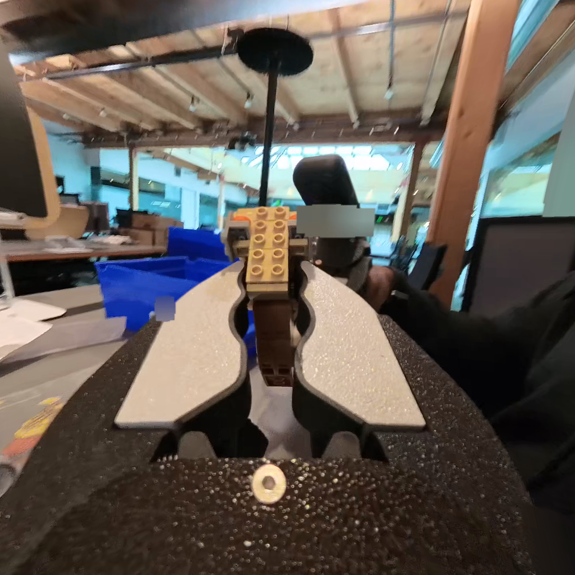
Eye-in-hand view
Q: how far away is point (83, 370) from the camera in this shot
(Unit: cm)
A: 32 centimeters
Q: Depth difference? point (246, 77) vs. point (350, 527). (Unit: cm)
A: 472 centimeters
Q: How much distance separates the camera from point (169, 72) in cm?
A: 436 centimeters
